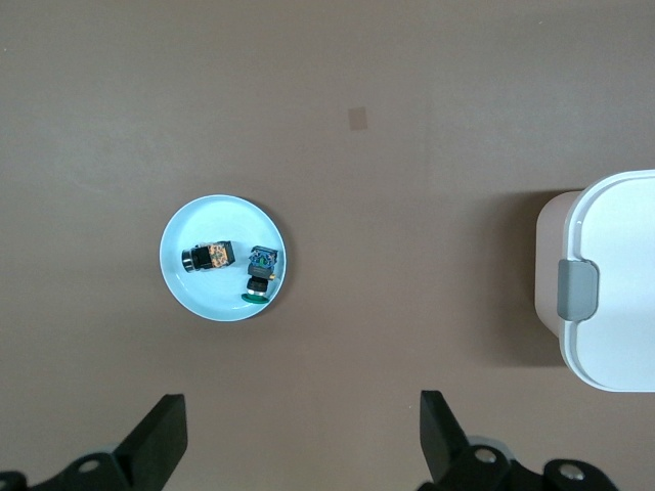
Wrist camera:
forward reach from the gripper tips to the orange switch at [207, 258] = 15.8 inches
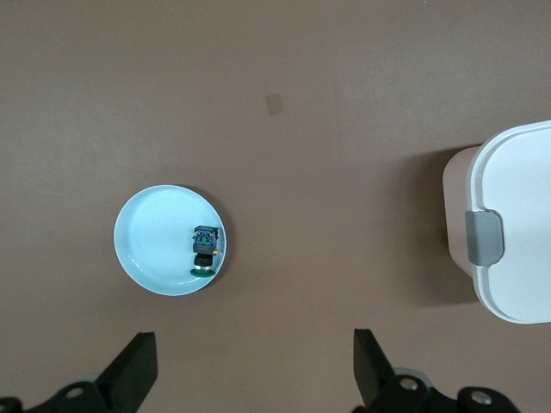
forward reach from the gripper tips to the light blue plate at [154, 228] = 15.4 inches
